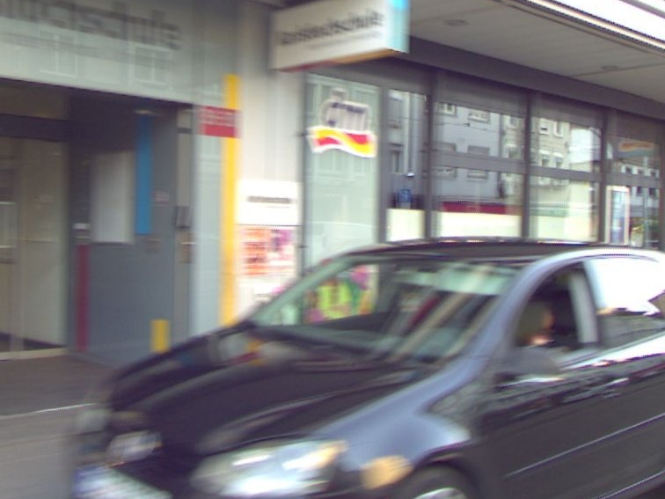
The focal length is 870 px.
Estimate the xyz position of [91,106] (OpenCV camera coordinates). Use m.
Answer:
(-2.44, -1.40, 8.60)

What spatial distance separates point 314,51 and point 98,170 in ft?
8.11

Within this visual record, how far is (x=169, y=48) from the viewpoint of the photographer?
284 inches

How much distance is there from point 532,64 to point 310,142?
4046mm

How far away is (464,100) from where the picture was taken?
10.5m

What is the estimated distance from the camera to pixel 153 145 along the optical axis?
787 centimetres

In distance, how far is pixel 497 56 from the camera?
417 inches

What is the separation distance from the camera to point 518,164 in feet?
37.4

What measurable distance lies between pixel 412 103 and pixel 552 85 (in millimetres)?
1802

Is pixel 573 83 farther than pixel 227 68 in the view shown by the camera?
Yes

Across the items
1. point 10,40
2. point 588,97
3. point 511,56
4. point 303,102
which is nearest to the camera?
point 10,40

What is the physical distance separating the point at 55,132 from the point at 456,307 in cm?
516

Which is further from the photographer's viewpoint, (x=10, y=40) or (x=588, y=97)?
(x=588, y=97)

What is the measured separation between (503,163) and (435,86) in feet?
5.34

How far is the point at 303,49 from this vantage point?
7.76 m

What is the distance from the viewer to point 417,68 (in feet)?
32.0

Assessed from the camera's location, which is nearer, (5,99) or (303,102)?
(303,102)

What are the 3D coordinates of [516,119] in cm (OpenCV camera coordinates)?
(266, -184, 1331)

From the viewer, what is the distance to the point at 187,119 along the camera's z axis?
7.61 metres

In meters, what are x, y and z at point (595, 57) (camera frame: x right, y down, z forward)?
(3.15, -2.25, 11.17)

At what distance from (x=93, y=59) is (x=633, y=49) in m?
6.68

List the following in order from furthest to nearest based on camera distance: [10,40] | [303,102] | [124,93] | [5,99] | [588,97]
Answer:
[588,97]
[5,99]
[303,102]
[124,93]
[10,40]

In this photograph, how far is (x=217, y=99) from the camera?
25.1ft
